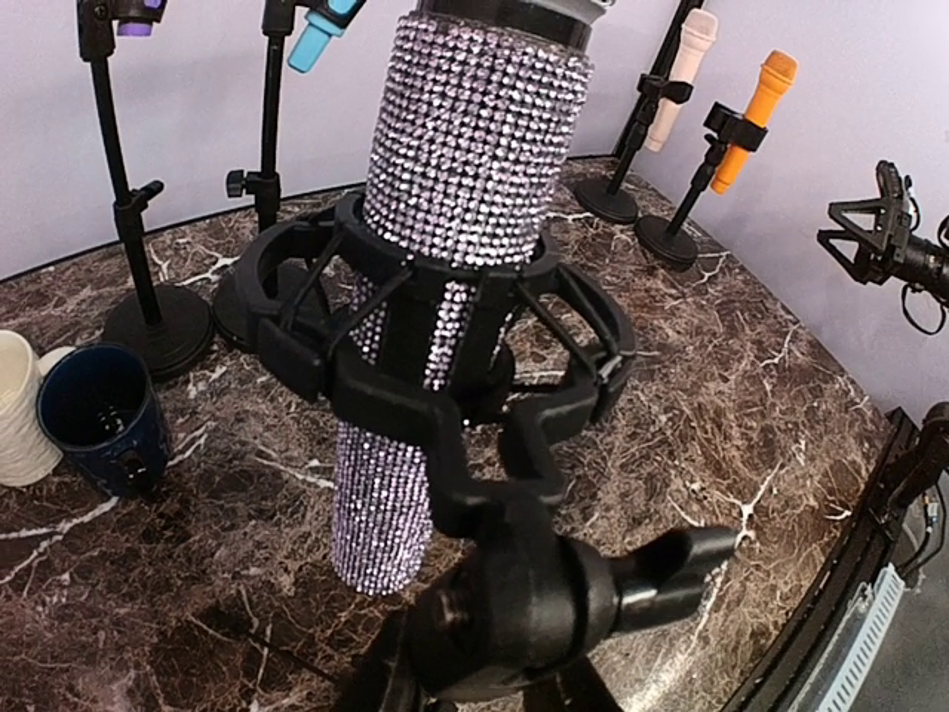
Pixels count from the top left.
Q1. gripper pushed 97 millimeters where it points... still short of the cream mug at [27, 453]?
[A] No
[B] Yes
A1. [B] Yes

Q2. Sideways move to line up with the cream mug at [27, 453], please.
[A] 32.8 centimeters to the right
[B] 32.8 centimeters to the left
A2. [B] 32.8 centimeters to the left

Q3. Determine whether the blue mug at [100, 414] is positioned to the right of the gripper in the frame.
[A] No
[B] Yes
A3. [A] No

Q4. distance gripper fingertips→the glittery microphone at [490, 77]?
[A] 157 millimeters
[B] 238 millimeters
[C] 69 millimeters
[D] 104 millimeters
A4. [D] 104 millimeters

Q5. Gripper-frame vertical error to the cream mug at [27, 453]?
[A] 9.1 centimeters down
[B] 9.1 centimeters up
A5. [A] 9.1 centimeters down

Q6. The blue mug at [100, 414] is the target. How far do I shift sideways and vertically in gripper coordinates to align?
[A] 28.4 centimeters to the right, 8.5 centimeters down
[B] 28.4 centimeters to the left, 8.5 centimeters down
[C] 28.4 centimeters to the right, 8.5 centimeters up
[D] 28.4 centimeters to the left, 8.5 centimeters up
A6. [B] 28.4 centimeters to the left, 8.5 centimeters down

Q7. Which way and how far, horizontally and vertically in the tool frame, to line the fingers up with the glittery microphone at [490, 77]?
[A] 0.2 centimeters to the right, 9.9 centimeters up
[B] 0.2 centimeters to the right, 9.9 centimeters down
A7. [A] 0.2 centimeters to the right, 9.9 centimeters up

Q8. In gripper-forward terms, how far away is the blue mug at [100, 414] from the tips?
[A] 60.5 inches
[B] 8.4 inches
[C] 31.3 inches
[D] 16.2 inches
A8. [B] 8.4 inches

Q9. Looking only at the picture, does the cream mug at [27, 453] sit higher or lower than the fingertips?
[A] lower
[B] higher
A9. [B] higher

